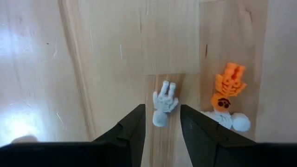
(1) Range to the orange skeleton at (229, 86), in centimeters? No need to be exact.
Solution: Maybe 10 cm.
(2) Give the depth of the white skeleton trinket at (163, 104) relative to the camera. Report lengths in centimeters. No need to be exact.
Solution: I'd say 11 cm.
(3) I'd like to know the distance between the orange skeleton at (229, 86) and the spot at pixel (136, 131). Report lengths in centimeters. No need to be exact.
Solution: Close to 7 cm.
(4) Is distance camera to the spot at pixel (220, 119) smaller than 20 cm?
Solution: yes
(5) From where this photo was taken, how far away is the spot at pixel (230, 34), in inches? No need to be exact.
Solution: It's roughly 4 in from the lens.
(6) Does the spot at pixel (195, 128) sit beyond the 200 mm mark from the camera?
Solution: no
